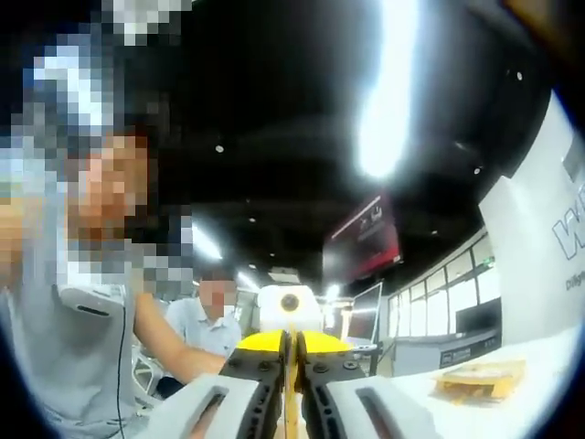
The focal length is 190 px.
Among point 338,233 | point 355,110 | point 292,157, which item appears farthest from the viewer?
point 292,157

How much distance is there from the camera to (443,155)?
72.15 inches

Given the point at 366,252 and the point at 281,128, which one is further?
the point at 281,128

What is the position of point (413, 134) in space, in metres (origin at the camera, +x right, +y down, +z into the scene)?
(1.386, -1.222, 1.734)

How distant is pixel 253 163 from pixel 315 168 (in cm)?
81.2

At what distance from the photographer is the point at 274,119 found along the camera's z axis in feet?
5.978

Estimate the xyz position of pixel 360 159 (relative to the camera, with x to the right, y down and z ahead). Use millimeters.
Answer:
(798, -975, 2165)

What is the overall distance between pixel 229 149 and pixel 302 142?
3.014 ft

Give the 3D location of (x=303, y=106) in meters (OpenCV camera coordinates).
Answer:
(0.080, -1.365, 1.666)

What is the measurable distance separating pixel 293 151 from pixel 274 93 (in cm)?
77.4

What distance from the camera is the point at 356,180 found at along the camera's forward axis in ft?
8.038

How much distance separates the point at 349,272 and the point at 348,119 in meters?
1.658

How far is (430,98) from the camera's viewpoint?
1261 mm

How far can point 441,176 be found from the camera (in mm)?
2138

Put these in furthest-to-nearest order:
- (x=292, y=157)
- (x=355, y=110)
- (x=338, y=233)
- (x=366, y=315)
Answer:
(x=292, y=157)
(x=355, y=110)
(x=338, y=233)
(x=366, y=315)

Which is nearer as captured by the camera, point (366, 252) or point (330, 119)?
point (366, 252)

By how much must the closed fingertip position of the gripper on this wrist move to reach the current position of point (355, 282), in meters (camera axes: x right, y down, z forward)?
(0.289, 0.168, 0.811)

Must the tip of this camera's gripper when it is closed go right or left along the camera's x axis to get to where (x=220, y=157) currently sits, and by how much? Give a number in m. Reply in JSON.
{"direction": "left", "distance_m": 1.012}

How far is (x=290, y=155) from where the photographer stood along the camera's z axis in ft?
7.278

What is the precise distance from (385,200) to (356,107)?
144.9 centimetres

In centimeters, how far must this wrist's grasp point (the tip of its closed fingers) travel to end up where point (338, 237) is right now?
110.3

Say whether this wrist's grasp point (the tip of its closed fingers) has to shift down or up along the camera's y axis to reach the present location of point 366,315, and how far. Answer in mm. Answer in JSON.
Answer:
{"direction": "down", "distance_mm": 302}

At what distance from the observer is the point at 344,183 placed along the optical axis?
250.7 cm

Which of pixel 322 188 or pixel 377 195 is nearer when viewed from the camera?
pixel 377 195

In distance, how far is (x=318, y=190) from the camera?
266.4 centimetres

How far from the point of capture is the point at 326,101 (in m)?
1.585

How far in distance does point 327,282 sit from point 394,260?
628 mm
